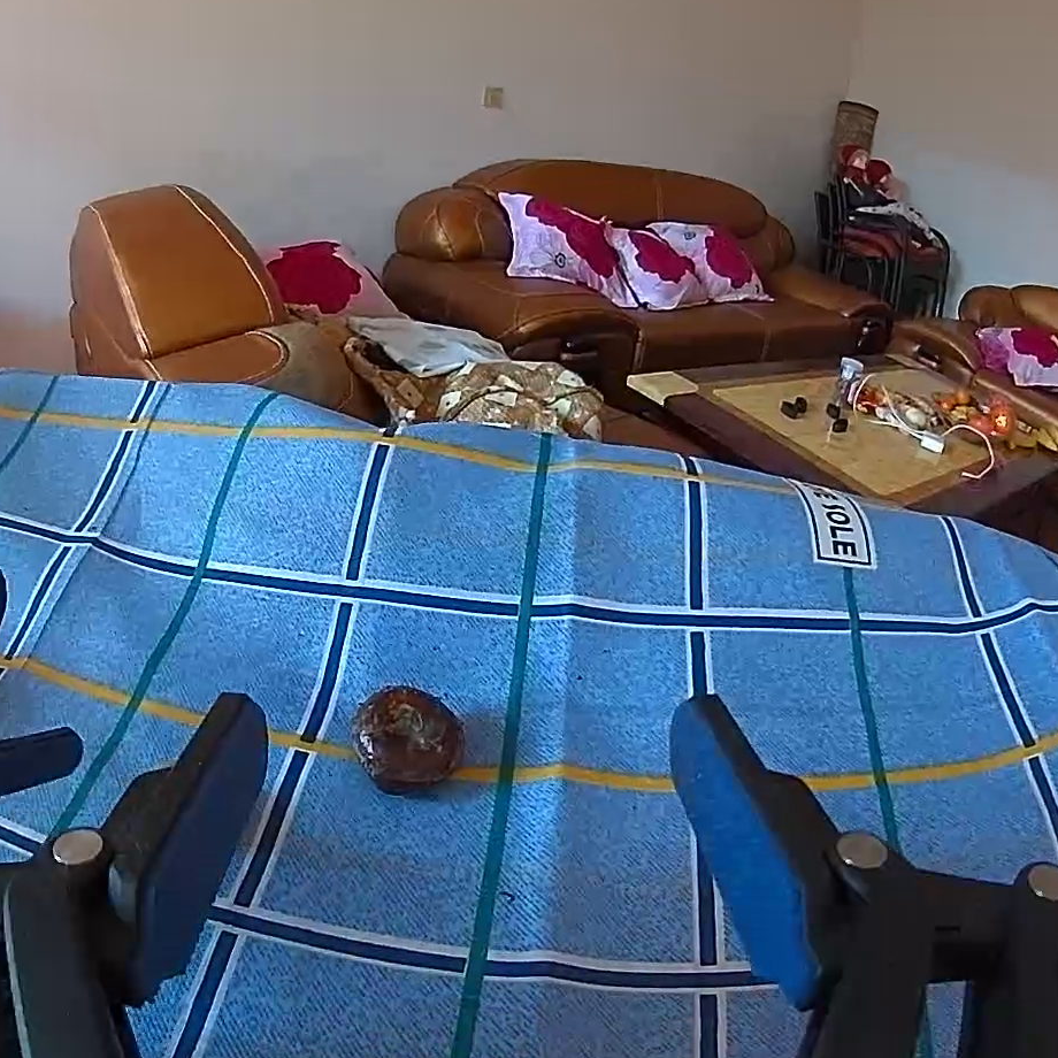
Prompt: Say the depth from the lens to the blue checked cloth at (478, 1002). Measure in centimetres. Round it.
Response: 18 cm

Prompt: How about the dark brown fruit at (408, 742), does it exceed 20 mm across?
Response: yes

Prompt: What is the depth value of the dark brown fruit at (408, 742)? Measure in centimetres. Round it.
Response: 24 cm

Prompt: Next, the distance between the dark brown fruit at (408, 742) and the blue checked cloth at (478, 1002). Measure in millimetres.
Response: 96 mm

